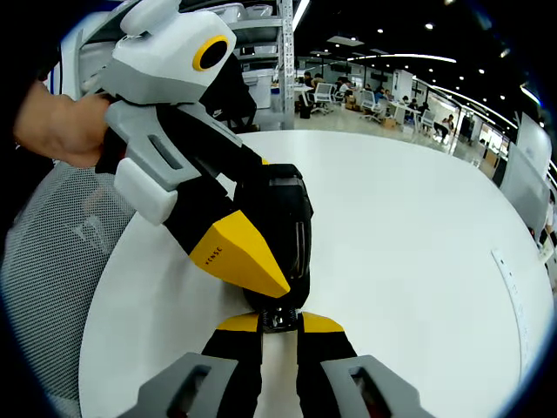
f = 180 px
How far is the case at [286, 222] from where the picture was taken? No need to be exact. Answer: roughly 10 cm
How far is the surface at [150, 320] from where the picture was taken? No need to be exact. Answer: roughly 12 cm
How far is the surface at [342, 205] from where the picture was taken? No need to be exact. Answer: roughly 22 cm
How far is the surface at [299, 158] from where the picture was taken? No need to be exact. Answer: roughly 33 cm
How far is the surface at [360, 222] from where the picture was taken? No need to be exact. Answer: roughly 20 cm
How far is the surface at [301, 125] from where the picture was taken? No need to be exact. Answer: roughly 294 cm
